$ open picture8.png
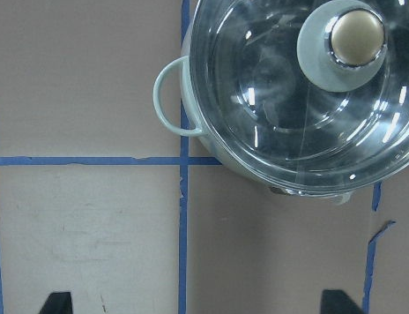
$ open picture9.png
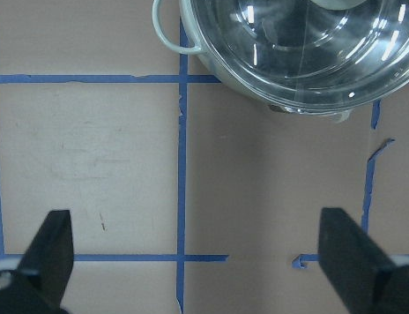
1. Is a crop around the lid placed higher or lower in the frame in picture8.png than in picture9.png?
lower
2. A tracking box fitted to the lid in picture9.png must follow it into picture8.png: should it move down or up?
down
